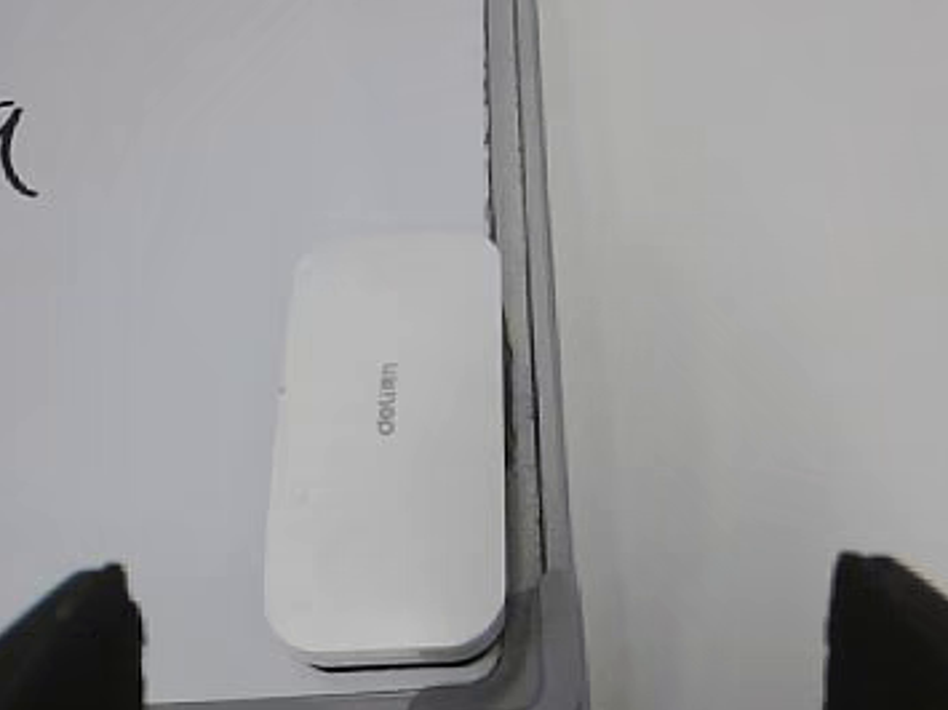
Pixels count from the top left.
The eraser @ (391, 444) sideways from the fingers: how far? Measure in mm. left: 19
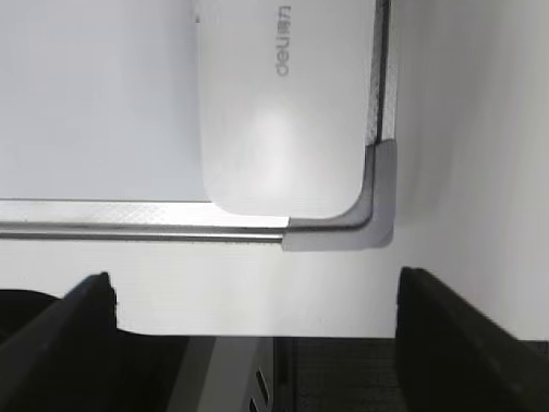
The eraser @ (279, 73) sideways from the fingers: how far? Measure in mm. right: 12
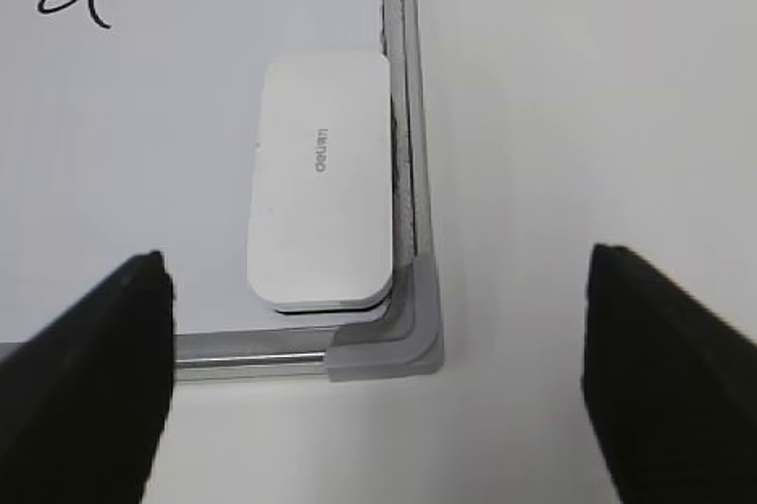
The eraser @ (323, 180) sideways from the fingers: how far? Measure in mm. left: 19
